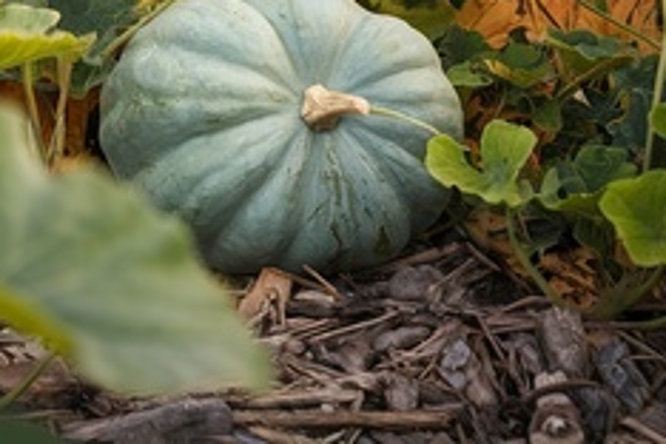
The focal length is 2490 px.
At what distance from the camera does the large green leaf located at (78,263) appear? Write numbers in words.
One hundred fifty-one centimetres.
Please report the distance between the lens and the pale blue-green pumpkin. Write numbers in words.
One hundred eighty-nine centimetres.
